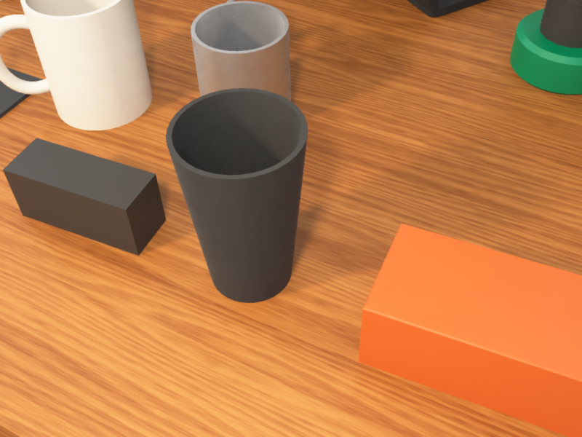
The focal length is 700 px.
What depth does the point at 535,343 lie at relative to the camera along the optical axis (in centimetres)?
34.3

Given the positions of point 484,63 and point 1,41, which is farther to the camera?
point 1,41

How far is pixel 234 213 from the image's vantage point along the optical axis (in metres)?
0.359

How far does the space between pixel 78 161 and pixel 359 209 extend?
190 mm

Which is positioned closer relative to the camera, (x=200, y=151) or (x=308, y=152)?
(x=200, y=151)

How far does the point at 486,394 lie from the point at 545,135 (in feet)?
0.792

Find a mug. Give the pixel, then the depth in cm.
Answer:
(242, 35), 54.5 cm

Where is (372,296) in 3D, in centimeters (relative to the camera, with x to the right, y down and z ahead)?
(4.3, 4.1, 36.5)

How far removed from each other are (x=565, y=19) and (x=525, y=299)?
0.901 feet

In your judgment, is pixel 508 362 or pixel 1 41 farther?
pixel 1 41

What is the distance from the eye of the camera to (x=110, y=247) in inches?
18.22

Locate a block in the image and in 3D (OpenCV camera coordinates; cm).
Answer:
[86, 195], at (-12.7, -1.4, 43.5)

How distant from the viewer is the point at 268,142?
40.5cm

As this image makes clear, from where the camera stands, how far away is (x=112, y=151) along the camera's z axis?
53.0cm

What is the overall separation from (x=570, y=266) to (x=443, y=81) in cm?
20.6

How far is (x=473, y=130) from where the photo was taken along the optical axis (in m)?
0.536

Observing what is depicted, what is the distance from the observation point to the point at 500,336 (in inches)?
13.62

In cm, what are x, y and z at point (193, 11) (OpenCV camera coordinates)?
(-9.3, -19.7, 66.7)

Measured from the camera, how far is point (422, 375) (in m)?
0.380
